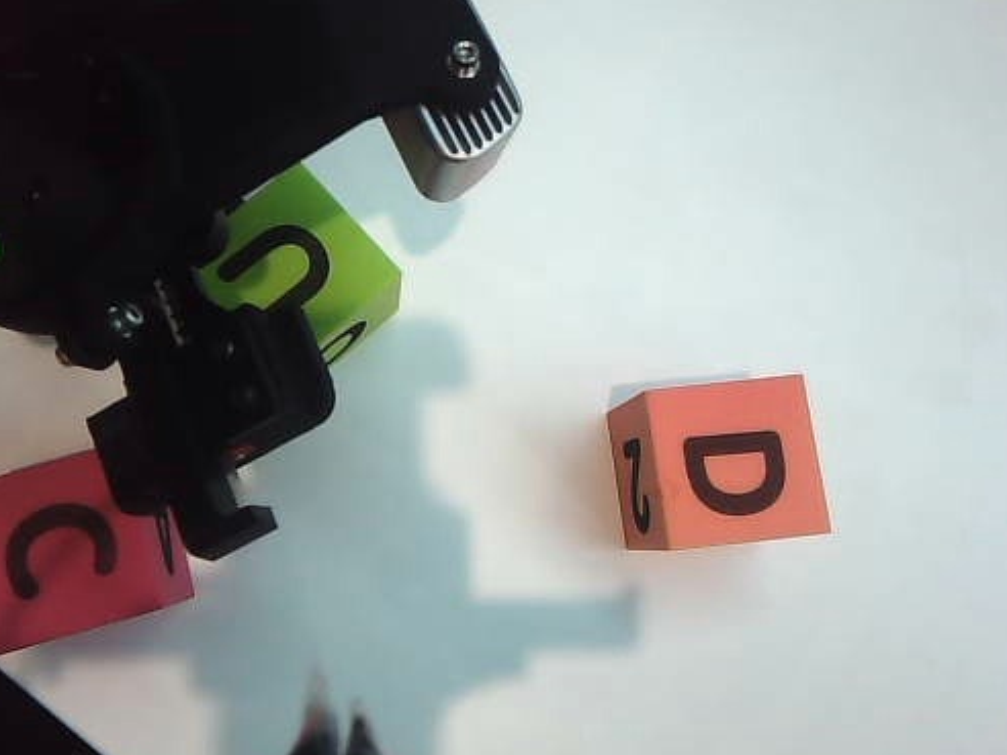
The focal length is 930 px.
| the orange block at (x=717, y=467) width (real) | 7 centimeters |
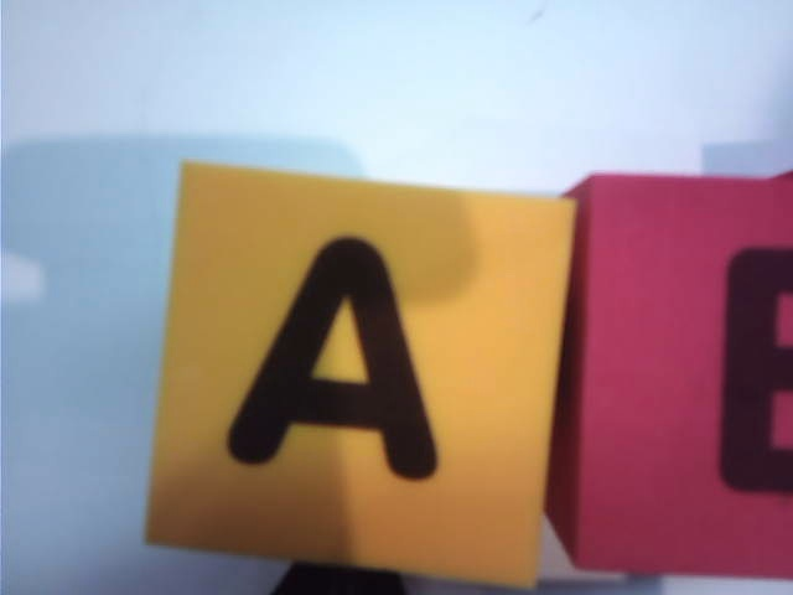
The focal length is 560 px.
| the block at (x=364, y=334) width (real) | 5 centimeters |
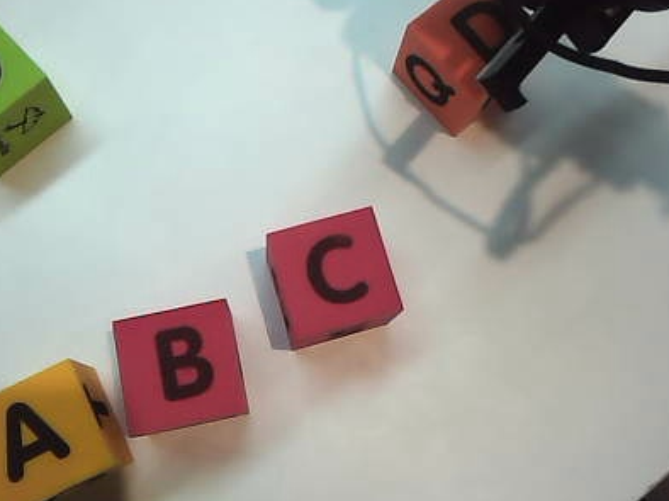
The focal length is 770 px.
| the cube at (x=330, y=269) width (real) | 5 centimeters |
